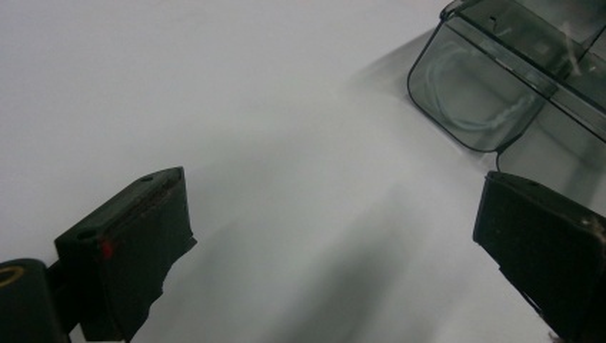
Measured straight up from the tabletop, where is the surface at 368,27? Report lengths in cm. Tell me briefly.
It's 0.0 cm up.

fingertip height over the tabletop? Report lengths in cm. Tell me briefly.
The tips are 1.7 cm up.

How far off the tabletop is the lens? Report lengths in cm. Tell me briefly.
The camera is at 11.4 cm.

